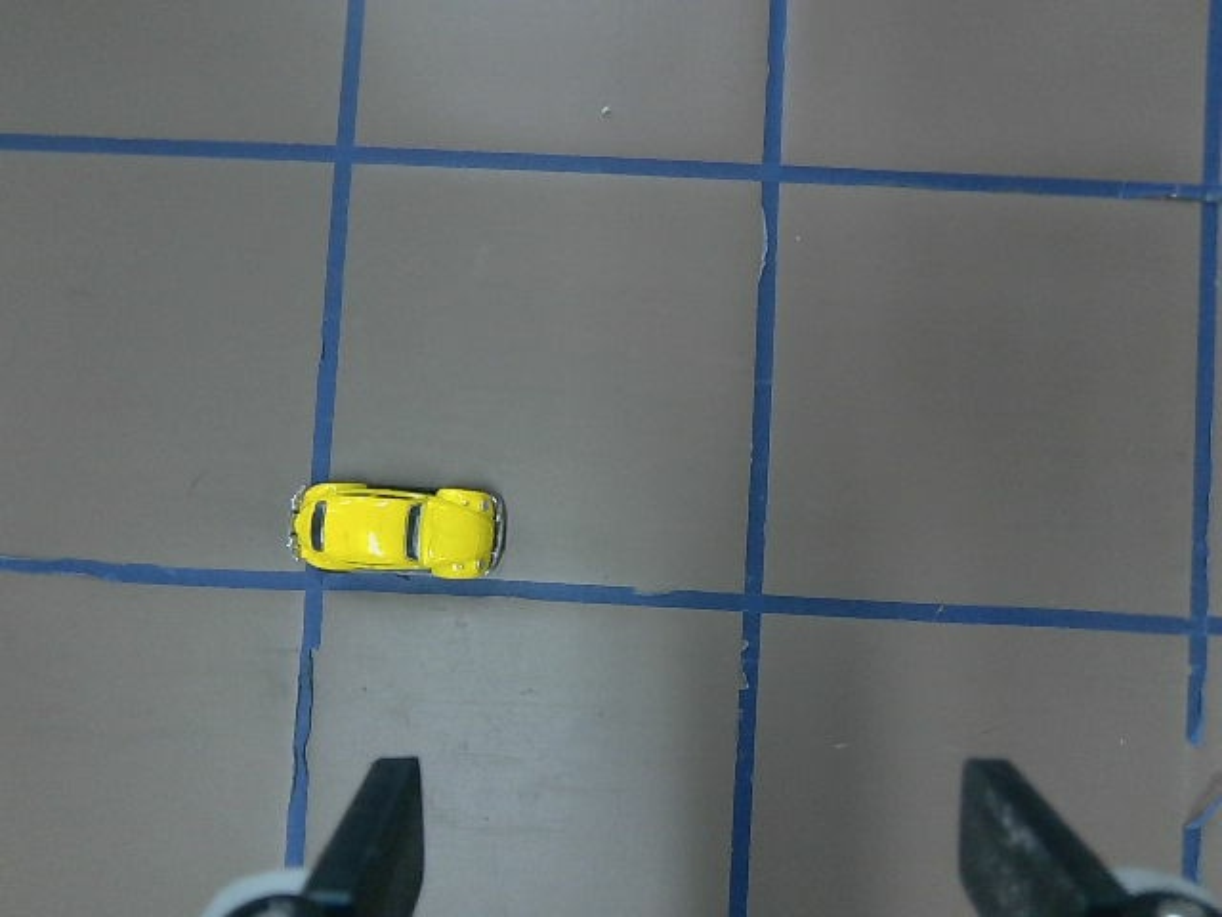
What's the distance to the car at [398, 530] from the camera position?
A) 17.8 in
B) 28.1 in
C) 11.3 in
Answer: A)
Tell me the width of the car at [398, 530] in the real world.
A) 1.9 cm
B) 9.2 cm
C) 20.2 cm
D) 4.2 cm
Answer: D)
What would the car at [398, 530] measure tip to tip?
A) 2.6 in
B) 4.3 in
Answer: B)
